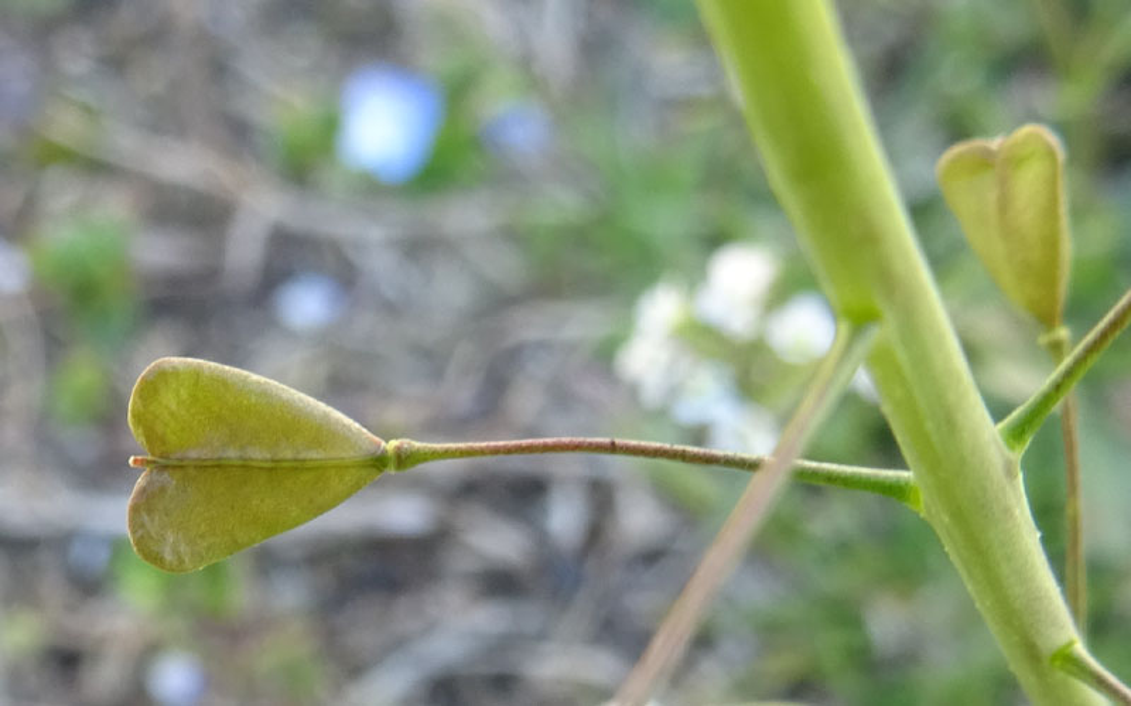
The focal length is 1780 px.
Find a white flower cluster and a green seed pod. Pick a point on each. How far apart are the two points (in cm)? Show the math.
White flower cluster: at (734, 320), depth ~ 9.2 cm
Green seed pod: at (233, 460), depth ~ 4.7 cm
Offset in the image plane ~ 1.8 cm
Depth offset = 9.2 - 4.7 = 4.5 cm
Total distance = sqrt(offset in the image plane**2 + depth offset**2) = sqrt(1.8**2 + 4.5**2) = 4.8 cm
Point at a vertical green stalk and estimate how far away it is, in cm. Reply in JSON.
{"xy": [1070, 490], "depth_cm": 5.1}
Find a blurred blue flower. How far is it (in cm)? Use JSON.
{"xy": [389, 122], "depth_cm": 13.0}
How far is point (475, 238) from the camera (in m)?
0.13
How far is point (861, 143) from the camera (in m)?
0.04
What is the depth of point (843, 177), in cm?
4.3
